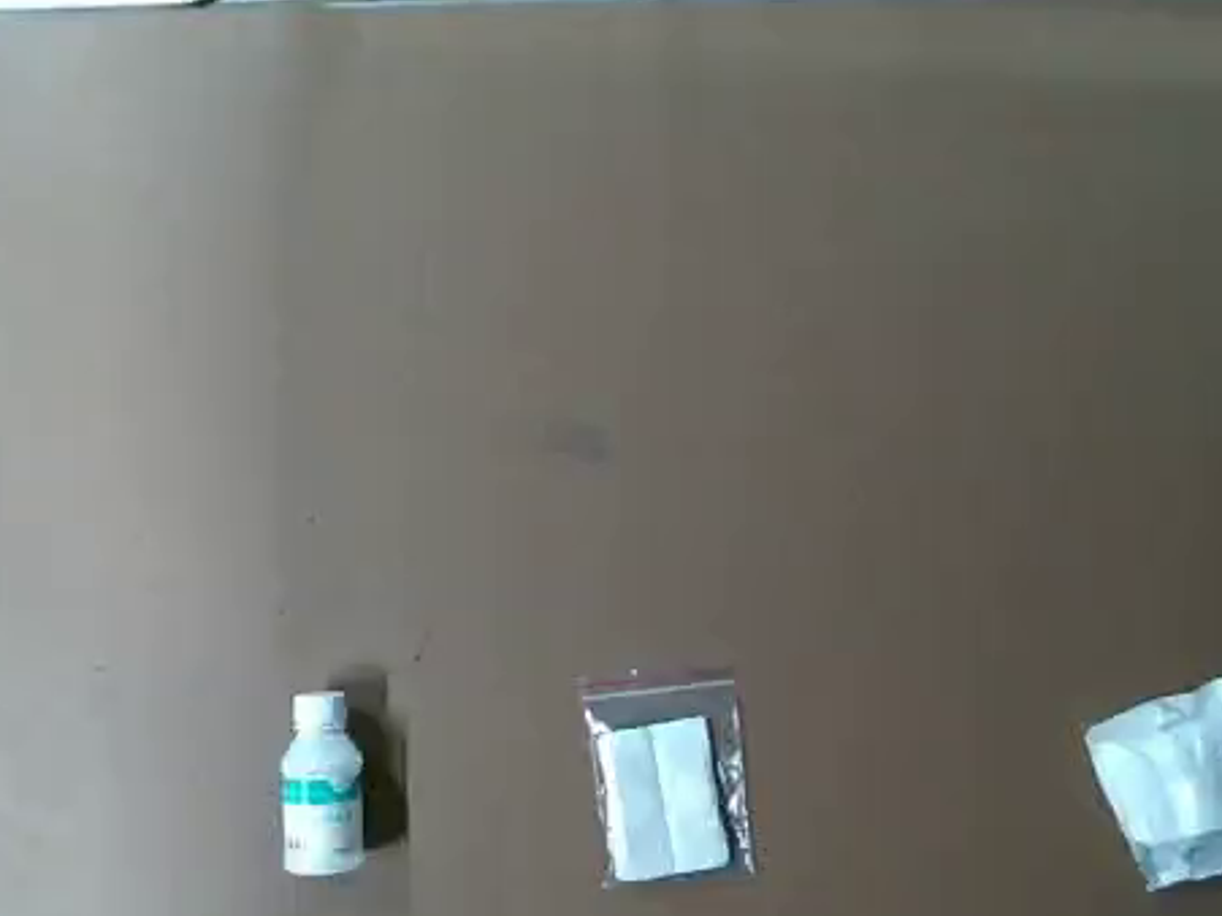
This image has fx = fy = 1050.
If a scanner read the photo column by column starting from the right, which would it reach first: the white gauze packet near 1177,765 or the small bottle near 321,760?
The white gauze packet
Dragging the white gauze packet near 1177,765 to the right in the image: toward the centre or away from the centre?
Away from the centre
